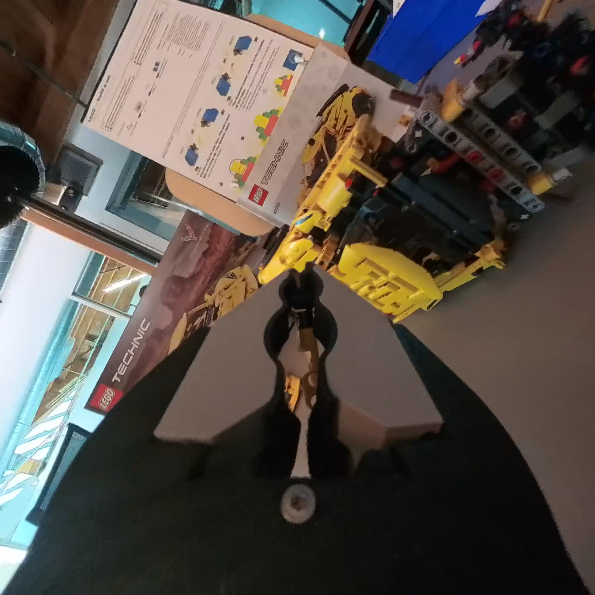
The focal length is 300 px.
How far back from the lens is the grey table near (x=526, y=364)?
about 5.7 in
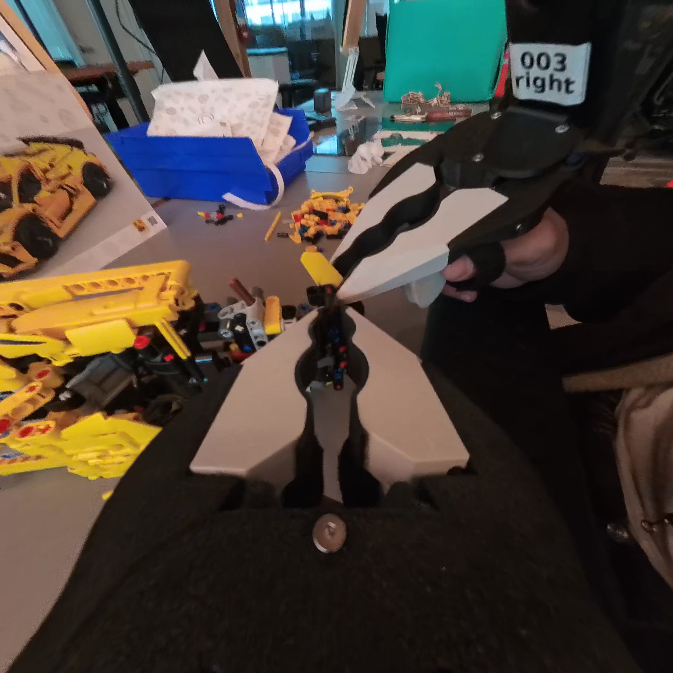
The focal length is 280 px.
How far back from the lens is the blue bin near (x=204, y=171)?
about 18.6 in
